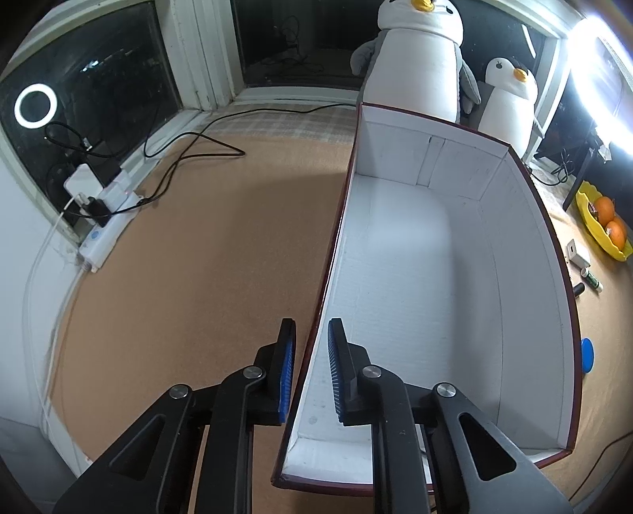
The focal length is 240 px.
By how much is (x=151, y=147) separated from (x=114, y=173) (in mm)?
137

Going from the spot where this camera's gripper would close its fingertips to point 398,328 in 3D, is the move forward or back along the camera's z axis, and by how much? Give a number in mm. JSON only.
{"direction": "forward", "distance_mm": 69}

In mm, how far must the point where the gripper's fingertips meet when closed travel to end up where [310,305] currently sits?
83

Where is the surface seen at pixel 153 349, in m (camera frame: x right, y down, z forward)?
(-0.156, 0.086, 0.193)

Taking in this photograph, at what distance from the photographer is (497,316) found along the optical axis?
0.196 meters

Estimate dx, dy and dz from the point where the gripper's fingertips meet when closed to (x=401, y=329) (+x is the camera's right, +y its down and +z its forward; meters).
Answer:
(0.079, 0.024, 0.068)

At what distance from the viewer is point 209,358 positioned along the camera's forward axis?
0.623 feet

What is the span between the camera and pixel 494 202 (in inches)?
9.44

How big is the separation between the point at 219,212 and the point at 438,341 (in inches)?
10.84

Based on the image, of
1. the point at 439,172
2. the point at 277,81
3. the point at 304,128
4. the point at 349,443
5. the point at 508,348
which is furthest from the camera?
the point at 277,81

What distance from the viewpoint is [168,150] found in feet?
1.210

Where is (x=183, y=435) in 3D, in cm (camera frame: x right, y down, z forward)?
(-3.6, 4.8, 4.8)

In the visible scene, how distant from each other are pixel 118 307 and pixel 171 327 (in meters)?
0.091

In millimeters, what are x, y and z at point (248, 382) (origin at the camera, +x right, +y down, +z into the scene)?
(-21, 39, 71)

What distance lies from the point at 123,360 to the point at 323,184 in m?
0.314

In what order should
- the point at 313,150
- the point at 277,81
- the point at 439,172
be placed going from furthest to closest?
the point at 277,81 > the point at 313,150 > the point at 439,172

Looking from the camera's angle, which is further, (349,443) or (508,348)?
(508,348)

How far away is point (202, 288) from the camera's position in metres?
0.225

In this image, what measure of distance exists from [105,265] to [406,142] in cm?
41.7

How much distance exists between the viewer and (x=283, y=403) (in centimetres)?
6.6

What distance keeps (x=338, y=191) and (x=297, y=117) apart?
0.747 ft

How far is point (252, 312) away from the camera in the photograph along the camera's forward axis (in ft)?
0.696

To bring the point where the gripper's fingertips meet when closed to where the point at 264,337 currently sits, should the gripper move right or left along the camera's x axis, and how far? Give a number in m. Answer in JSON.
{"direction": "left", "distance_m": 0.040}

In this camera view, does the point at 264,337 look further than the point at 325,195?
No

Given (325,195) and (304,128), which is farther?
(304,128)

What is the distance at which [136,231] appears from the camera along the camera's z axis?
27.1 centimetres

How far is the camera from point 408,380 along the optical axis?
0.576 feet
